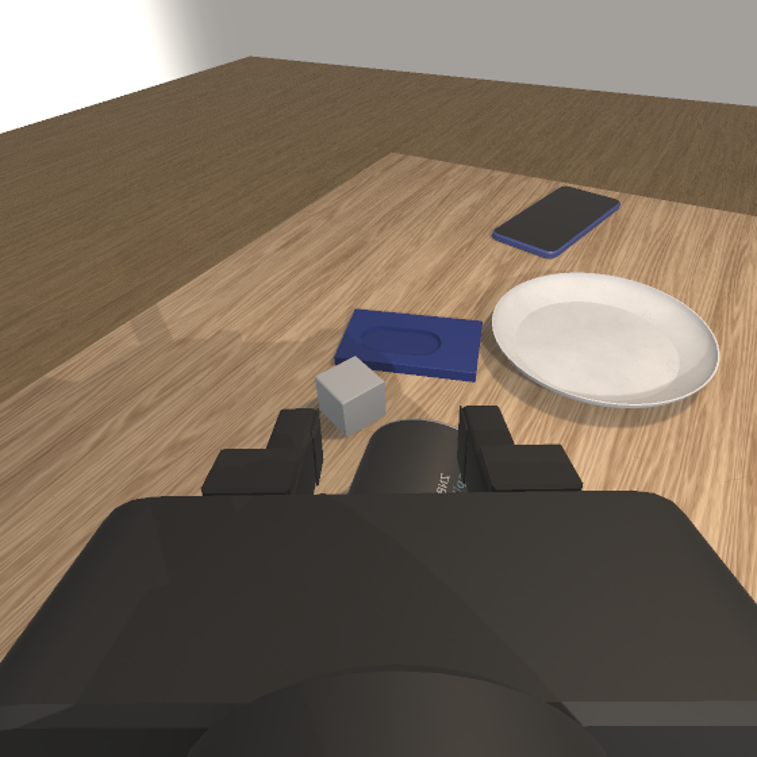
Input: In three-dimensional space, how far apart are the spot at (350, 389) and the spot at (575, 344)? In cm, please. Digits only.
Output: 19
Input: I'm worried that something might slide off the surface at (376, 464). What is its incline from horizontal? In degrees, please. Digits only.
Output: 36
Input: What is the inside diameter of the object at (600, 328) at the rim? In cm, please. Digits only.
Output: 16
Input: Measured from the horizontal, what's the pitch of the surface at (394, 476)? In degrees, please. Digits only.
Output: 16
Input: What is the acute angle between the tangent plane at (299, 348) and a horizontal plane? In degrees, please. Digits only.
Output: 0
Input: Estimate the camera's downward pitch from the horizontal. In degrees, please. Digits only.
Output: 43
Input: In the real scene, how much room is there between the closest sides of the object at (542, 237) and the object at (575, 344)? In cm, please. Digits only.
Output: 6
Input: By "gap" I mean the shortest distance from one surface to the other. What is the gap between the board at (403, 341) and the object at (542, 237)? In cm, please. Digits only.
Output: 14
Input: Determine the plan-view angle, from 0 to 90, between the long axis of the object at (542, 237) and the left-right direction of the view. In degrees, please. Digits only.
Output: 47
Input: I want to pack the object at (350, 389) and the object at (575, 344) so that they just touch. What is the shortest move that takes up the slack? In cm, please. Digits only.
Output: 10
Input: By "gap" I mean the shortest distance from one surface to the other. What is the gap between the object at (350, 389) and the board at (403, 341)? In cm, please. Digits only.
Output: 2
